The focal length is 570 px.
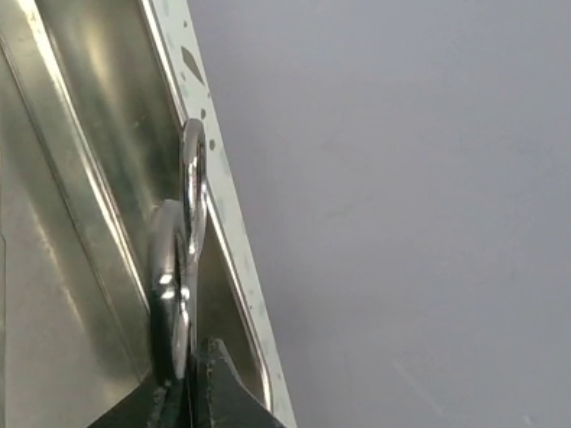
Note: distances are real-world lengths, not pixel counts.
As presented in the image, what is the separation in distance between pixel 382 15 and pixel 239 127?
0.403ft

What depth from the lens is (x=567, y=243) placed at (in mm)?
399

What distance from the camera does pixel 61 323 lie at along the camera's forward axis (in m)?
0.190

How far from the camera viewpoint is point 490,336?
1.390 ft

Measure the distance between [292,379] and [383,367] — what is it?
2.89 inches

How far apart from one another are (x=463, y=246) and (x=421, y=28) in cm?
15.1

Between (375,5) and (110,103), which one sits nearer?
(110,103)

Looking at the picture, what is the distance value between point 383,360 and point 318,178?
15.2 centimetres

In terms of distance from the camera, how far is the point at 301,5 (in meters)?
0.395

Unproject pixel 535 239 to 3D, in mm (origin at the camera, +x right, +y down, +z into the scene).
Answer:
(170, 18, 402)

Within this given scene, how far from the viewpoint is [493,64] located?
1.253 feet

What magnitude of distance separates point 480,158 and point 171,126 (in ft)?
0.798

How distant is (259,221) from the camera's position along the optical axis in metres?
0.433

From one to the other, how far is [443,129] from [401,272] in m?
0.106

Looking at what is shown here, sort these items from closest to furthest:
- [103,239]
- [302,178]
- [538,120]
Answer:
[103,239] < [538,120] < [302,178]

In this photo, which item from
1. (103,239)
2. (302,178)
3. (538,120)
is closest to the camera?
(103,239)

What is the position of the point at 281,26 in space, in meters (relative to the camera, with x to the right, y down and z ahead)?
(-0.004, -0.129, 0.400)

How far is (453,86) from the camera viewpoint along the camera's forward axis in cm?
38.9

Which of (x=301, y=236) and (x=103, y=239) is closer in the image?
(x=103, y=239)

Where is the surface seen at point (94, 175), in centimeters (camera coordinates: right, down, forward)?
(-7.9, -1.6, 22.8)

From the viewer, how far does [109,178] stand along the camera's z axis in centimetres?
23.6

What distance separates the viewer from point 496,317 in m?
0.420

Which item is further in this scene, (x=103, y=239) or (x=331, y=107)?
(x=331, y=107)
